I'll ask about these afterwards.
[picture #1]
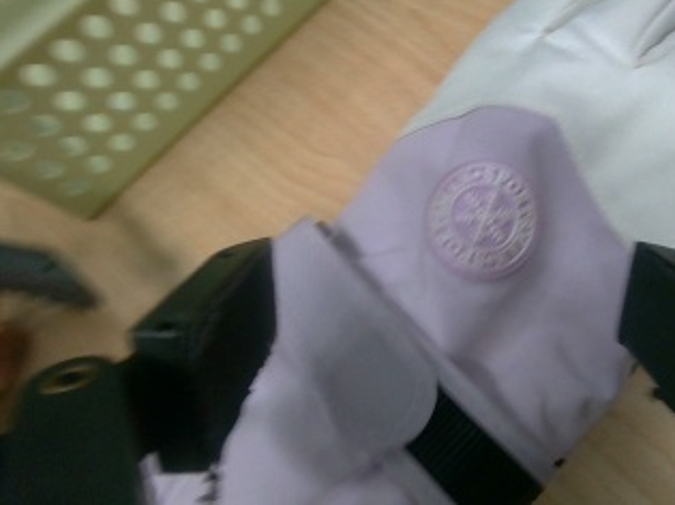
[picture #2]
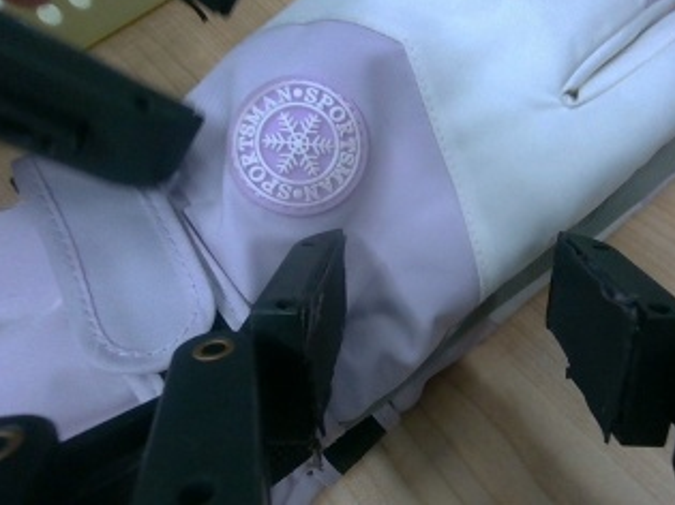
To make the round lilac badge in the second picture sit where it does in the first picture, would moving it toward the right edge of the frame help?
yes
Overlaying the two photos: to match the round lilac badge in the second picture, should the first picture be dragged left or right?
left
